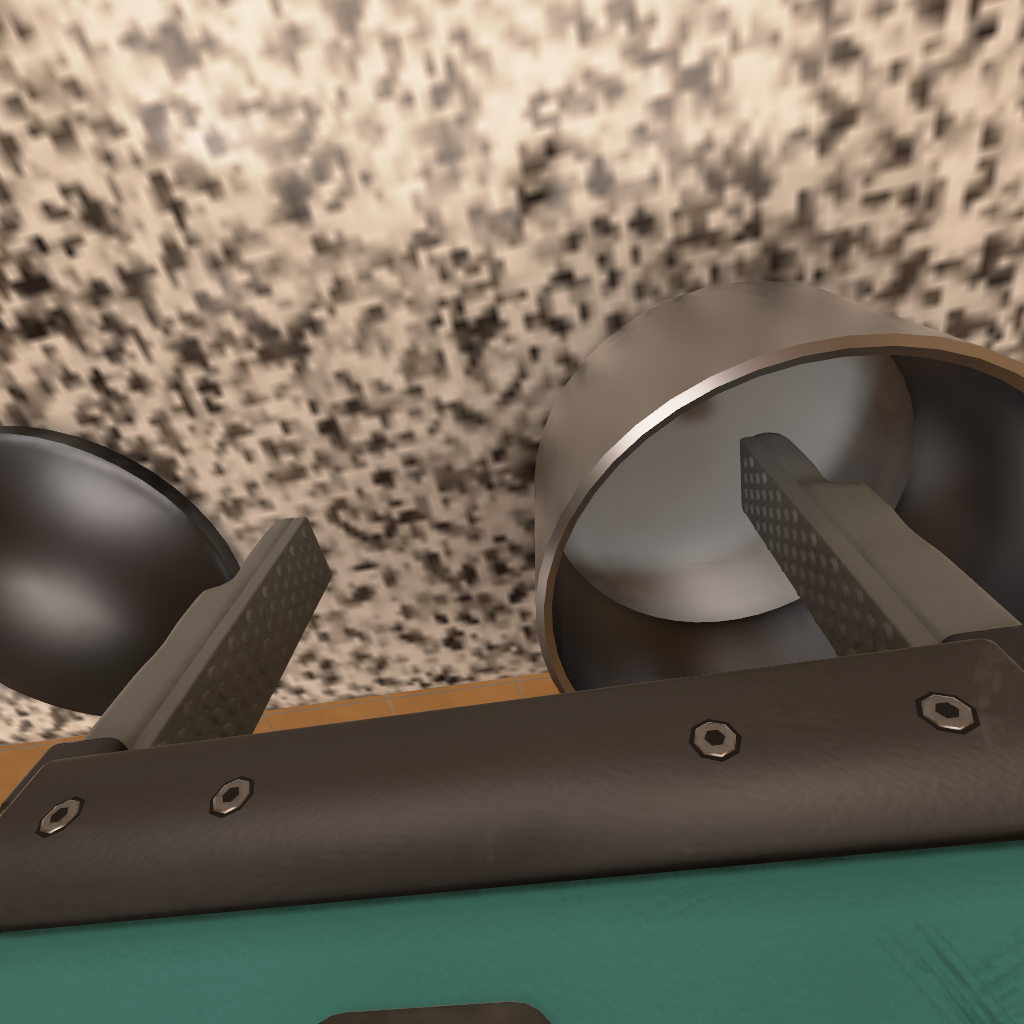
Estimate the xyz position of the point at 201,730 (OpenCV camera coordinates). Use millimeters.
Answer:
(-54, 38, 102)

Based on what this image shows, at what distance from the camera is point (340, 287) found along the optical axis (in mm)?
161

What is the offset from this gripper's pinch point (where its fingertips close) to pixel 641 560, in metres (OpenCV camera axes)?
(0.041, 0.016, 0.044)

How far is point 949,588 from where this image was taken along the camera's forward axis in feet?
0.274

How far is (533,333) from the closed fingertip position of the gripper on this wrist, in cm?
5.2

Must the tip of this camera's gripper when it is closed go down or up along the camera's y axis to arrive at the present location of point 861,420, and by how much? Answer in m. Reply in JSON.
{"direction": "up", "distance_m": 0.027}

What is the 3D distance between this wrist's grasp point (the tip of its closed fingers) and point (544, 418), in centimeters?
3.8

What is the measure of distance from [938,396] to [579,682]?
11.6 cm

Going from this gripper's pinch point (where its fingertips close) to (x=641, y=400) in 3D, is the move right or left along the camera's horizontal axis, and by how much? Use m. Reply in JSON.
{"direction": "right", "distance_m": 0.023}

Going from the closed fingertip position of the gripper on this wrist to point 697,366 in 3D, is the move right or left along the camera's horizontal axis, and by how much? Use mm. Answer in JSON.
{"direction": "right", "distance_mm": 32}

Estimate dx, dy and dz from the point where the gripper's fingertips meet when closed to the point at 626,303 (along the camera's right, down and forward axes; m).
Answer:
(0.029, -0.057, 0.008)

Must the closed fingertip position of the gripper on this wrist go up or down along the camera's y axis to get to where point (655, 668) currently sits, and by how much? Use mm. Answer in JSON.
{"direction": "down", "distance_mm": 48}

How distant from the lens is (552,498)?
0.422ft

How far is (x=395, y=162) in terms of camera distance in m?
0.146

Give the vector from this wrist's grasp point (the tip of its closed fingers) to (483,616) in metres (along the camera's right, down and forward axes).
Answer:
(-0.013, 0.039, 0.063)

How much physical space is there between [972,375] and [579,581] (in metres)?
0.114

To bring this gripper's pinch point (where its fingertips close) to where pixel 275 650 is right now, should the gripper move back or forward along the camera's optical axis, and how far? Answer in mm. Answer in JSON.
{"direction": "back", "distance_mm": 23}

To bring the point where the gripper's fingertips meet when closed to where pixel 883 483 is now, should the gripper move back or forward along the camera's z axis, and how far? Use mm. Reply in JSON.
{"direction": "forward", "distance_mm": 27}

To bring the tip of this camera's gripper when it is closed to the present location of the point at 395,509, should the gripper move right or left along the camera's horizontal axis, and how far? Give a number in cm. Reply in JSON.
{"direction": "left", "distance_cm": 4.1}

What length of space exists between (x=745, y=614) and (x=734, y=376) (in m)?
0.126
